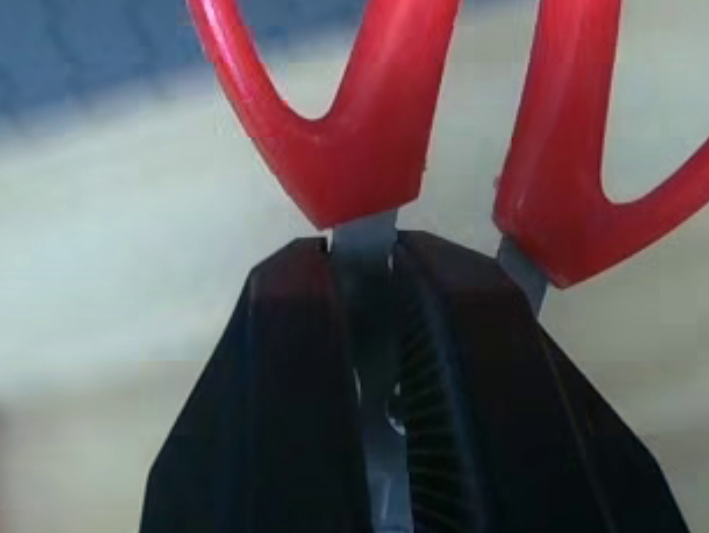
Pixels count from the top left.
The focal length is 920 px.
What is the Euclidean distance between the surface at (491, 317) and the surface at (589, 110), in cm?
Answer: 2.5
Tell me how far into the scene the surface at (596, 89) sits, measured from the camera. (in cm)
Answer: 8.8
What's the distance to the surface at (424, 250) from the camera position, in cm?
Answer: 8.5
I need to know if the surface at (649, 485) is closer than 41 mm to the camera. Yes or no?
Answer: No.
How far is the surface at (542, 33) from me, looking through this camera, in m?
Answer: 0.088
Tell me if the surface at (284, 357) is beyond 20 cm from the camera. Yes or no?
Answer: No.
